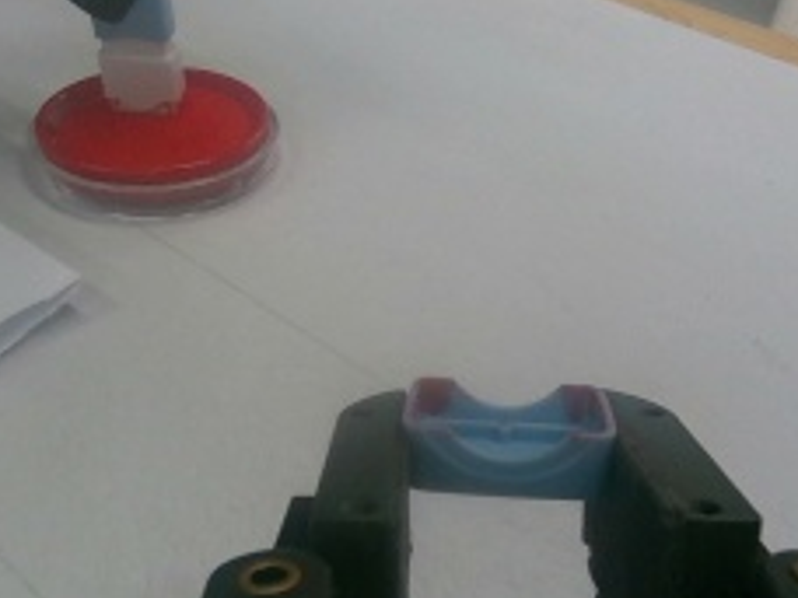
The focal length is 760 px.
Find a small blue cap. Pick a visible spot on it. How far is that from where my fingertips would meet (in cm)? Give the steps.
Where the fingertips would meet: pixel (492, 455), depth ≈ 11.2 cm
Small blue cap: pixel (505, 442), depth ≈ 8.5 cm
Ahead = object depth − fingertip depth = 8.5 − 11.2 = -2.7 cm
Right of the fingertips ≈ -0.1 cm
Down from the fingertips ≈ -0.3 cm
Distance = √(ahead² + right² + down²) = √((-2.7)² + (-0.1)² + (-0.3)²) = 2.7 cm
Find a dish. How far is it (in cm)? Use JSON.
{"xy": [155, 134], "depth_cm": 24.7}
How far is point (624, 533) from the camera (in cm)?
8.2
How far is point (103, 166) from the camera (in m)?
0.230
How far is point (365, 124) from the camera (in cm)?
29.1
